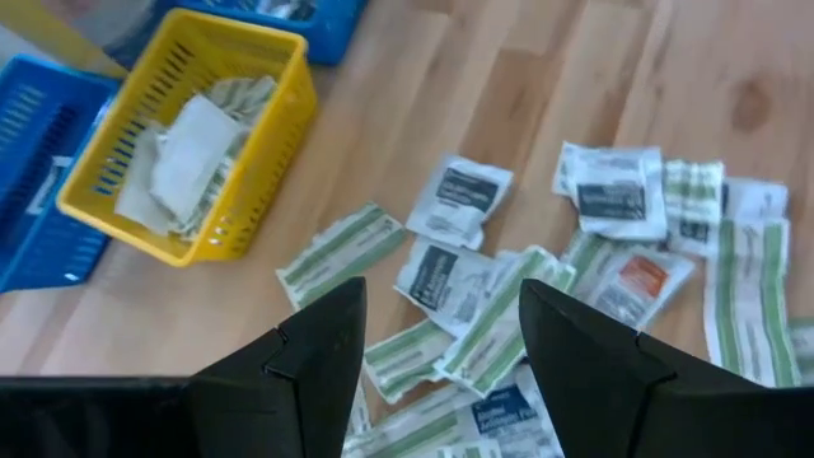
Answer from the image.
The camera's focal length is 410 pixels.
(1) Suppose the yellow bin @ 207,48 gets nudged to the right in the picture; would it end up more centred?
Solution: yes
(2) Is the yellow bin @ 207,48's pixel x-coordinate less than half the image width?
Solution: yes
